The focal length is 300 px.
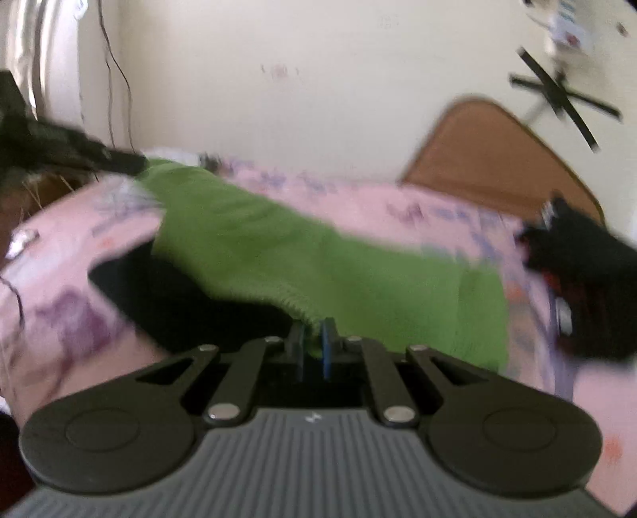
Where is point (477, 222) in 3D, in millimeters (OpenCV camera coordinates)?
(257, -52, 415)

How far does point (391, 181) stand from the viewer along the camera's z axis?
0.525 meters

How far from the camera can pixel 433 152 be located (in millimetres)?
451

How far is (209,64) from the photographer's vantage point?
542mm

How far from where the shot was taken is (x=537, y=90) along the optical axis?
1.034 ft

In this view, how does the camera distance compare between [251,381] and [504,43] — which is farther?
[504,43]

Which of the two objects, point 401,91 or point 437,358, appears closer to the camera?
point 437,358

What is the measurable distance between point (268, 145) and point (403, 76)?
1.037 ft

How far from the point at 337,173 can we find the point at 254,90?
0.255 m

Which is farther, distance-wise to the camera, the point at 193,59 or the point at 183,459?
the point at 193,59

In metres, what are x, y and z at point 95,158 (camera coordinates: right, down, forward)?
(-0.167, -0.074, 0.169)

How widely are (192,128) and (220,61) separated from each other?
0.199 meters

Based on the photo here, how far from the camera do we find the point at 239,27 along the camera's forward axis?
467 millimetres

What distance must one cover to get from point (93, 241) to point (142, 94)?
0.556 meters

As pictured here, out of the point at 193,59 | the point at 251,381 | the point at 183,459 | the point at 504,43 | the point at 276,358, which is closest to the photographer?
the point at 183,459

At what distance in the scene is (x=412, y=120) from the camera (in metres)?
0.449

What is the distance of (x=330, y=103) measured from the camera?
1.622ft

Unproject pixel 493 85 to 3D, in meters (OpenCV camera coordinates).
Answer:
(0.286, -0.273, 0.352)

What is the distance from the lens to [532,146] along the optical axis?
1.174 feet

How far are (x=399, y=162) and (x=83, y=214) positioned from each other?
63.1 centimetres

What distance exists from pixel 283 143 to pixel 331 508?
2.021 ft

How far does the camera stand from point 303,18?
417 mm

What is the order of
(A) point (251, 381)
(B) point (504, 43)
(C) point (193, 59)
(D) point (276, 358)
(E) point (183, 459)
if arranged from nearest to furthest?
(E) point (183, 459), (A) point (251, 381), (D) point (276, 358), (B) point (504, 43), (C) point (193, 59)
